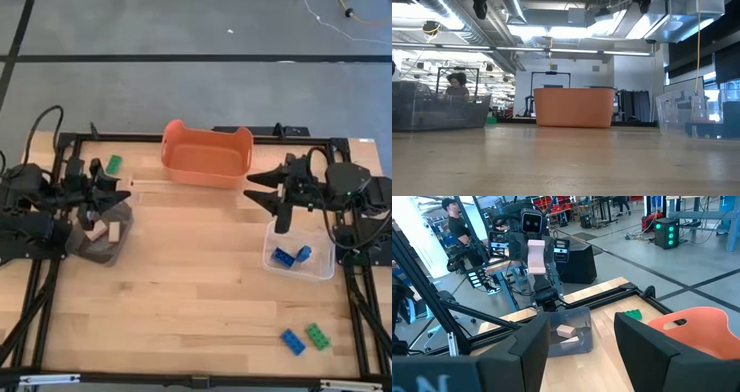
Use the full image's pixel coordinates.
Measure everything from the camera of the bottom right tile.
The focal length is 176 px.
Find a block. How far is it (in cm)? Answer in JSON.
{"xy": [536, 256], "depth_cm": 39.1}
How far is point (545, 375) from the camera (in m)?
0.489
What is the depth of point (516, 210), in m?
0.412
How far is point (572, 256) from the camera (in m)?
2.514
